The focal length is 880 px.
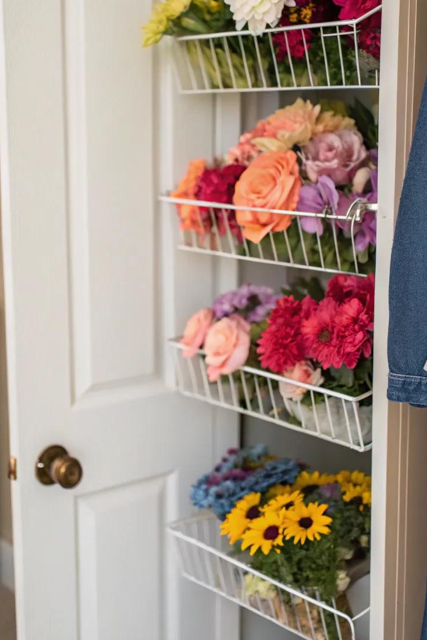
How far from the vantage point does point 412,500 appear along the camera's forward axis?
4.59 feet

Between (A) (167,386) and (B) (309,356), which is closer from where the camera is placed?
(B) (309,356)

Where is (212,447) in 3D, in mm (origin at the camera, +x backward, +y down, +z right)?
(-1877, 269, -3)

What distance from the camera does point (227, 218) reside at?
5.37ft

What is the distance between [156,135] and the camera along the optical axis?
1691 mm

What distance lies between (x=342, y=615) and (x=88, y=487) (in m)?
0.52

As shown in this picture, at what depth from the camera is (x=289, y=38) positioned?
148 cm

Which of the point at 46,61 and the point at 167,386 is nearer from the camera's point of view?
the point at 46,61

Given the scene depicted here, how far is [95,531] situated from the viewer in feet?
5.50

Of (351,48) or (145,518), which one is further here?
(145,518)

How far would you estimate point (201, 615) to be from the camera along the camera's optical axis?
1.89m

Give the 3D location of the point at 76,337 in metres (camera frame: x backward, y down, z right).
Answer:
(-1.61, 0.03, -0.25)

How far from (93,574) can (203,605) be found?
0.31m

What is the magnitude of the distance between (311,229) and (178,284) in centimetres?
38

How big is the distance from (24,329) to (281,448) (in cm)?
78

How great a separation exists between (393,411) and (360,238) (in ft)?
0.96

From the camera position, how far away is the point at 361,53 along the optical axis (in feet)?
4.65

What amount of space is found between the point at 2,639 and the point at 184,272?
176cm

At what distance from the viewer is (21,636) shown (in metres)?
1.60

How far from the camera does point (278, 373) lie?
5.05 ft

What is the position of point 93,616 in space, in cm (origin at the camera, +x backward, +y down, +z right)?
(-169, 56, -23)
